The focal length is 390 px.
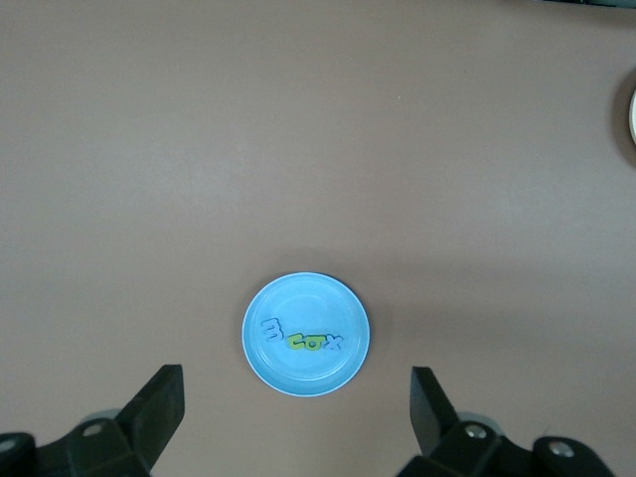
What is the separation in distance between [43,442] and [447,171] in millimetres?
801

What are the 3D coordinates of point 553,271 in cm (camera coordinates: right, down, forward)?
(37.6, 4.7, 62.0)

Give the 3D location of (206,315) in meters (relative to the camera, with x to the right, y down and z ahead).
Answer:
(-0.186, 0.118, 0.624)

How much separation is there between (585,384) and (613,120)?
428 millimetres

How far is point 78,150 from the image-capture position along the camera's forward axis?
603 mm

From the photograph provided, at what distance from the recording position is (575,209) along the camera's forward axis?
2.010 feet

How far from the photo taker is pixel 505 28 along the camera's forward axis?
1.938ft

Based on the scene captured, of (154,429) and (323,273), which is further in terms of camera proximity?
(323,273)

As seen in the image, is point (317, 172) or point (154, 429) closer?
point (154, 429)

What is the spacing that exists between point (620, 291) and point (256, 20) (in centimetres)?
72.4

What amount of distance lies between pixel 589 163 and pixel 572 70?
5.83 inches

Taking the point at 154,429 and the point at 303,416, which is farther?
the point at 303,416

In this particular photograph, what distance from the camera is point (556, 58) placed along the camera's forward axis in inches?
23.38

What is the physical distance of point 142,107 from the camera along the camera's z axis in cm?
59.9

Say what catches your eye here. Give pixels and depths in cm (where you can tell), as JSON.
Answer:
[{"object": "empty cream plate", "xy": [632, 114]}, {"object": "blue plate", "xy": [298, 378], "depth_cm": 62.4}]

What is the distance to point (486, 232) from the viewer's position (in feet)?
2.018

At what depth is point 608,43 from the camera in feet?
1.943

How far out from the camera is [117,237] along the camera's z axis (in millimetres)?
614
